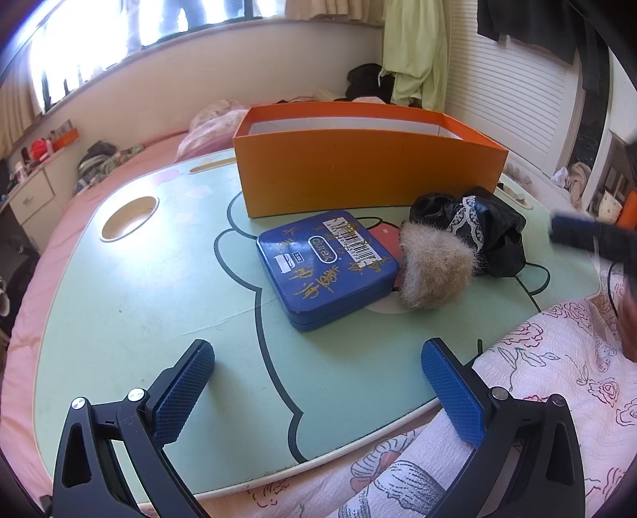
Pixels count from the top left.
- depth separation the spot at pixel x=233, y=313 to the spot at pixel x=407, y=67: 19.0 inches.
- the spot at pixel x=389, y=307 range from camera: 4.8 inches.
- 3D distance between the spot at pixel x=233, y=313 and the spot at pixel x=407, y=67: 37.5 inches.
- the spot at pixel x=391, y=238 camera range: 6.0 inches.
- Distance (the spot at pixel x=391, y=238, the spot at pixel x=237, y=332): 4.3 inches.
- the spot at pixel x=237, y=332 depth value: 4.4 inches.
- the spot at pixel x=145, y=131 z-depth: 30.1 inches.
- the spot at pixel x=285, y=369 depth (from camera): 3.9 inches.
